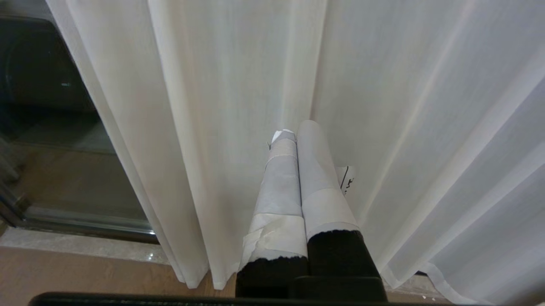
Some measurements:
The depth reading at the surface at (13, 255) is 123 centimeters.
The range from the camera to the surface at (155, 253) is 121 centimeters.
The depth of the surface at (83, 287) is 111 centimeters.
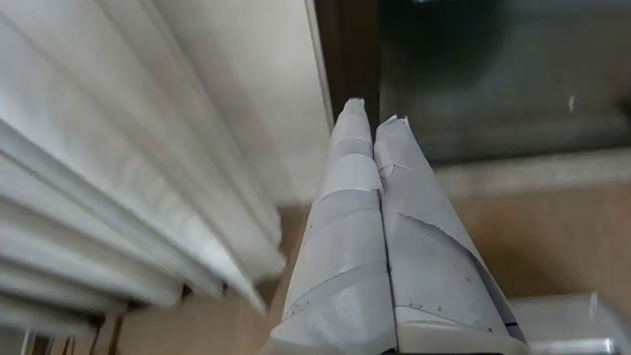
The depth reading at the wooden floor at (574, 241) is 115 centimeters.
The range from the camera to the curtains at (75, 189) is 63 centimeters.
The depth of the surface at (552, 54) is 90 centimeters.
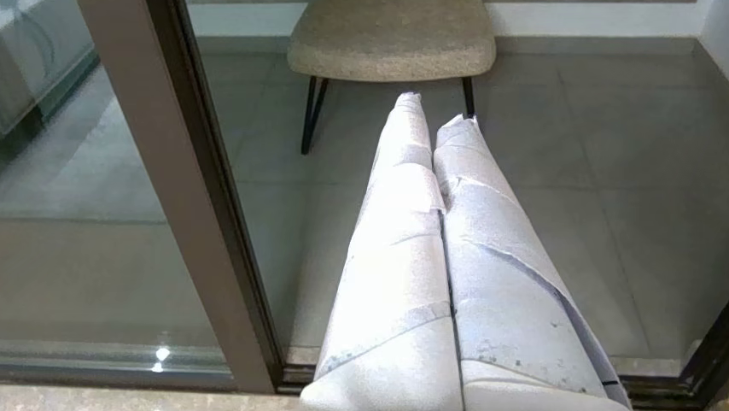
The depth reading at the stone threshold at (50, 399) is 136 centimeters.
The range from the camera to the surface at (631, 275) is 149 centimeters.
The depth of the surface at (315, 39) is 172 centimeters.
